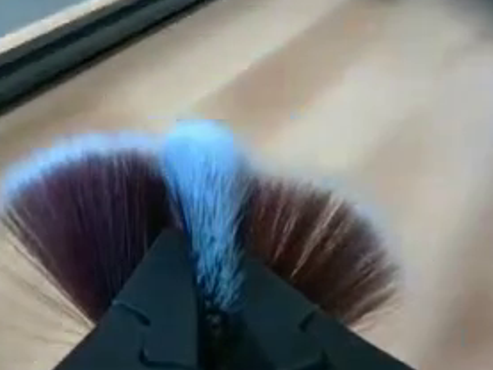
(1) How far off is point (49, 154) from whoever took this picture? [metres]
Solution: 0.249 meters or so.
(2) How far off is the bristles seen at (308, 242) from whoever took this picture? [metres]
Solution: 0.115 meters or so.
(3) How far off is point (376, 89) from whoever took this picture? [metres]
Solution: 0.372 meters or so.
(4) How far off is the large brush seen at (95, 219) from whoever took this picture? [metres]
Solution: 0.111 meters or so.
